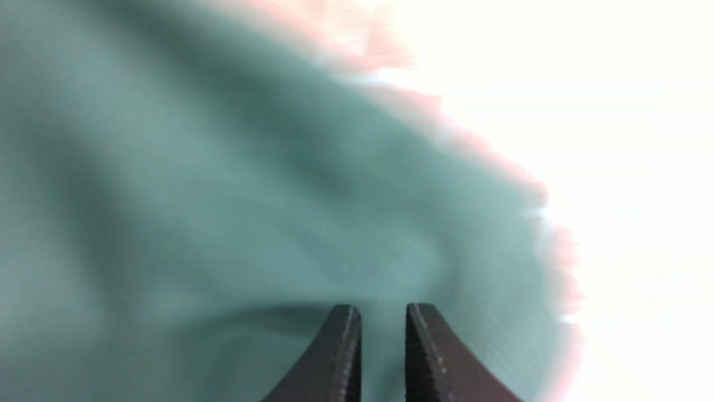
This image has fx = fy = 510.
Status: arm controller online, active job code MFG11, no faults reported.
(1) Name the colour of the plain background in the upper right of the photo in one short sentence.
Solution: The background there is white.
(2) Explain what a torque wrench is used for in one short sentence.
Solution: A torque wrench is used to tighten a bolt or nut to a set torque.
(3) The spot at (601, 201) — depth?
Solution: ~19.2 centimetres
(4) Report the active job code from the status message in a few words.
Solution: Job code MFG11.
(5) Which of these two is further from the camera: the spot at (610, 306), the green fabric at pixel (223, 195)?
Solution: the spot at (610, 306)
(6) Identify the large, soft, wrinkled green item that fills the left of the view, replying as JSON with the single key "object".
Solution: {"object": "cloth"}
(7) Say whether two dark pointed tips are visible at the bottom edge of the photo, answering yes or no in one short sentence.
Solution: Yes, two dark pointed tips are visible at the bottom edge.
